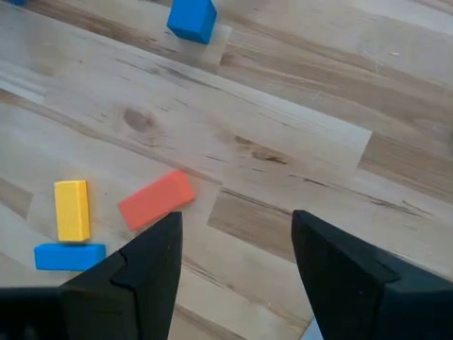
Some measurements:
Swinging the camera right or left would put the yellow block at 70,190 farther from the centre of view. Which is it?
1: right
2: left
Answer:
1: right
Suppose the picture is drawn on a screen starting at its bottom row. Which shows up first, the yellow block at 70,190 or the small blue cube at 58,256?
1: the yellow block
2: the small blue cube
Answer:
2: the small blue cube
